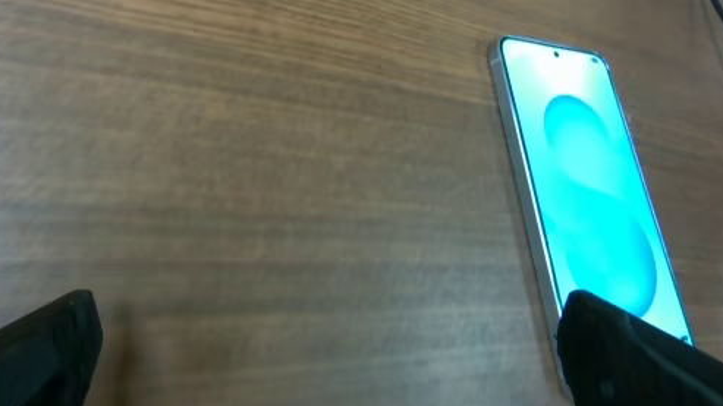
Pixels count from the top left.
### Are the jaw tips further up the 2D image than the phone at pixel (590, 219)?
No.

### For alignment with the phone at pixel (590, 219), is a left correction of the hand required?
no

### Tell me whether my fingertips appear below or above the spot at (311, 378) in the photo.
Above.

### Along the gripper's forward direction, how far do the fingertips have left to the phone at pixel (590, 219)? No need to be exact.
Approximately 9 cm.

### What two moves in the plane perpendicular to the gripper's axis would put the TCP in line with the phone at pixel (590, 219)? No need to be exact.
Right 10 cm and down 4 cm.

